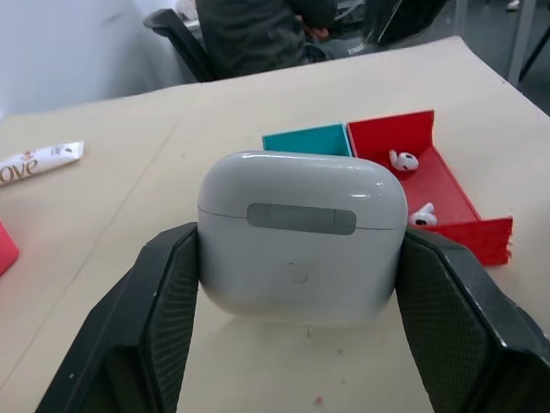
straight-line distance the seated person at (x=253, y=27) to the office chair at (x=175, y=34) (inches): 8
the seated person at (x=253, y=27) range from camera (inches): 38
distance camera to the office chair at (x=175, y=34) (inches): 35
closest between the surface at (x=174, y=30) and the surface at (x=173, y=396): surface at (x=173, y=396)
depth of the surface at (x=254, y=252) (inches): 4
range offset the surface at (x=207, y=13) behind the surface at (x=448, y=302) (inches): 37
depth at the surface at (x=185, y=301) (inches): 3
